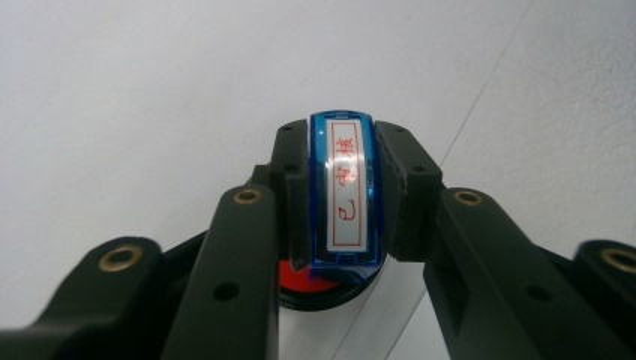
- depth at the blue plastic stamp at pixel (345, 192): 0.090 metres
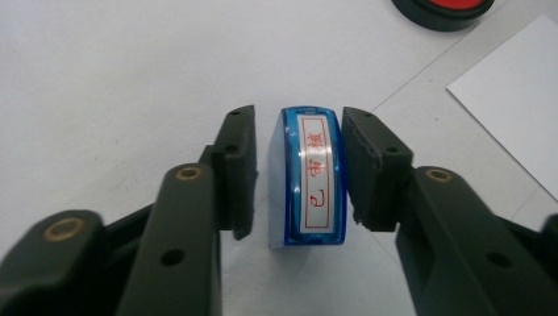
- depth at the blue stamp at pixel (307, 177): 0.094 metres
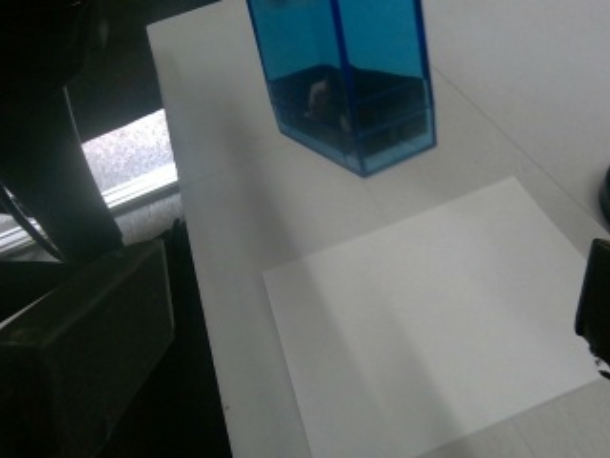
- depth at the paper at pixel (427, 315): 0.187 metres
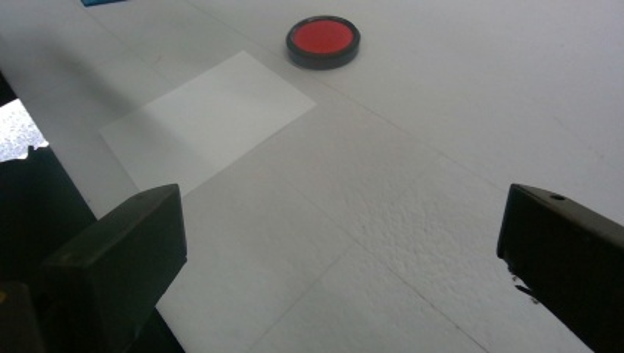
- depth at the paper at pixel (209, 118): 0.261 metres
